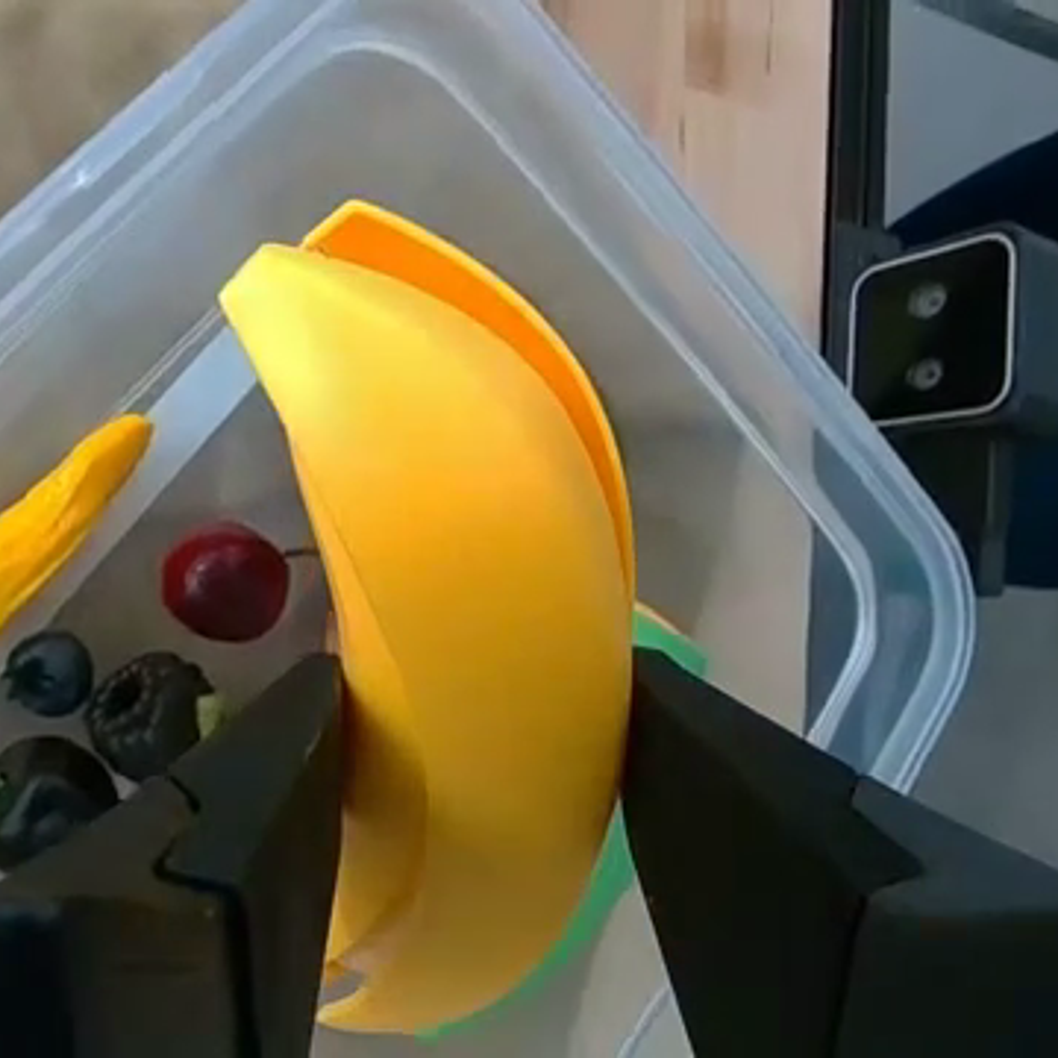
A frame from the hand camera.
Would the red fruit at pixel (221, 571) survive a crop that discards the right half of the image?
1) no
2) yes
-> 2) yes
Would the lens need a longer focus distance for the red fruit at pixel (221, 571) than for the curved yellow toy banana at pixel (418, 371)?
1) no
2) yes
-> 2) yes
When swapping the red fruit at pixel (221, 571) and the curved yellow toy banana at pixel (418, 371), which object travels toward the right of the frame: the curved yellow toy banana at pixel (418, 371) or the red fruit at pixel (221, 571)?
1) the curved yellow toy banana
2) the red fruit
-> 2) the red fruit
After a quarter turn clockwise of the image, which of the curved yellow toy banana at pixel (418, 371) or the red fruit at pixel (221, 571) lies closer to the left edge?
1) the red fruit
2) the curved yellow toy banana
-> 1) the red fruit
